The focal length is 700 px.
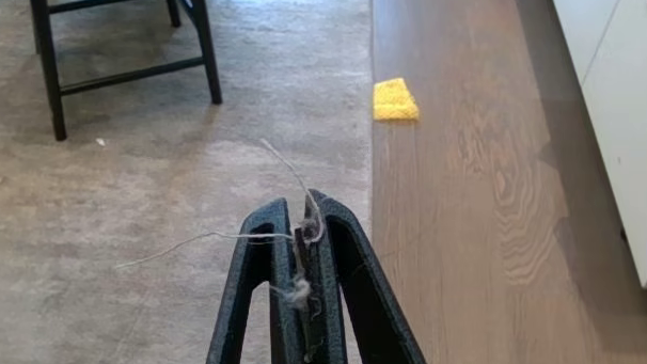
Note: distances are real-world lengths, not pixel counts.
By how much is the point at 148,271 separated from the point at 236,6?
100.2 centimetres

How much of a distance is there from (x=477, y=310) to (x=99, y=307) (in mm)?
743

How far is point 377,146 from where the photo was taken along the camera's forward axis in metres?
1.691

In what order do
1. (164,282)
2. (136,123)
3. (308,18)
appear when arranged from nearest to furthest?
(164,282)
(136,123)
(308,18)

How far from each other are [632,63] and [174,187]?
0.972 meters

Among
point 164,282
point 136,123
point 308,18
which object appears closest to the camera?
point 164,282

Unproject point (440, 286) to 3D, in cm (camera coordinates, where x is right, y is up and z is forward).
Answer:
(22.9, -21.4, 140.7)

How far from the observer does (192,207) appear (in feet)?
4.946

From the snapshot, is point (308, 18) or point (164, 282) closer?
point (164, 282)

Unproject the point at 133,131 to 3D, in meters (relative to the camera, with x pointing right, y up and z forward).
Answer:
(-0.469, 0.122, 1.672)

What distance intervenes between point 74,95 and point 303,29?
67.5 centimetres

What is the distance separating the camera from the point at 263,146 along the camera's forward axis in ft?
5.455

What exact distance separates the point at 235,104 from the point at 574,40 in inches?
33.51

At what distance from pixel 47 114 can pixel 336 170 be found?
74.7 centimetres

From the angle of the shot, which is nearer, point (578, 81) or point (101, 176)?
point (101, 176)

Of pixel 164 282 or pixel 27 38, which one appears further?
pixel 27 38

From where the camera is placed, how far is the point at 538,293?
4.650 feet

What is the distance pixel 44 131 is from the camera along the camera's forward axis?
165.9cm

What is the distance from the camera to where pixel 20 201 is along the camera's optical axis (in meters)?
1.488

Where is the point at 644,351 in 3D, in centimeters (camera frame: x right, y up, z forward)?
(59.2, -32.0, 133.3)

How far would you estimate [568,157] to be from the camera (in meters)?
1.712

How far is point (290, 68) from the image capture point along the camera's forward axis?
1886 mm

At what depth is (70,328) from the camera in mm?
1264
